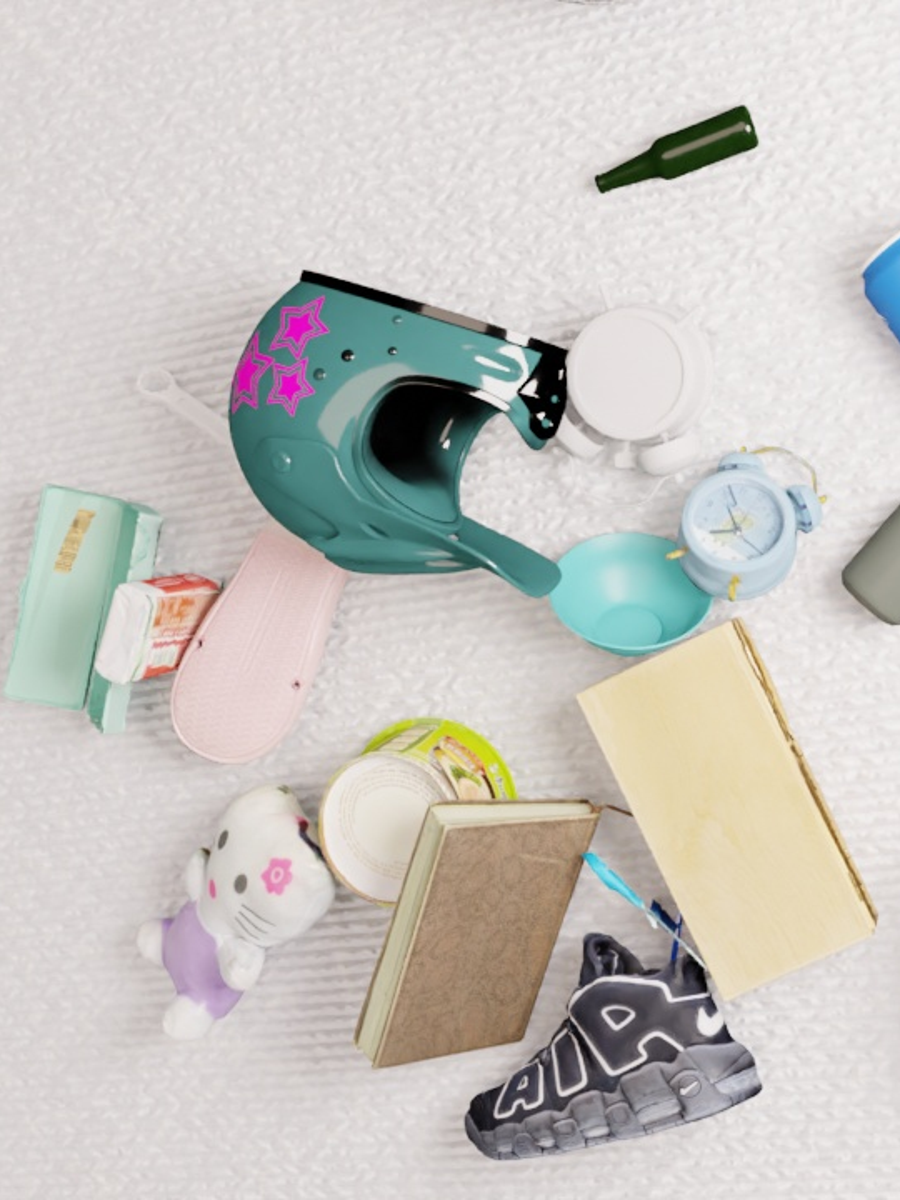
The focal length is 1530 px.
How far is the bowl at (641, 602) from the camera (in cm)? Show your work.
Edges: (549, 596), (713, 596)
Physical size across the view ≈ 12.2 cm
Size in pixels = 713 − 549 = 164 px
Depth = focal length × physical size ÷ size in pixels = 1530 × 12.2 ÷ 164 = 113.8 cm
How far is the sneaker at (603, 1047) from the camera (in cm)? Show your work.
Edges: (476, 1096), (757, 1094)
Physical size across the view ≈ 21.3 cm
Size in pixels = √((757 − 476)² + (1096 − 1094)²) = 281 px
Depth = focal length × physical size ÷ size in pixels = 1530 × 21.3 ÷ 281 = 116.0 cm
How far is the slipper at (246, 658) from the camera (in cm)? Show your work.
Edges: (318, 552), (202, 758)
Physical size across the view ≈ 18.9 cm
Size in pixels = √((318 − 202)² + (758 − 552)²) = 236 px
Depth = focal length × physical size ÷ size in pixels = 1530 × 18.9 ÷ 236 = 122.5 cm
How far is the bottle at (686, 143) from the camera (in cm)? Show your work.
Edges: (594, 185), (754, 125)
Physical size across the view ≈ 12.6 cm
Size in pixels = √((754 − 594)² + (185 − 125)²) = 171 px
Depth = focal length × physical size ÷ size in pixels = 1530 × 12.6 ÷ 171 = 112.7 cm
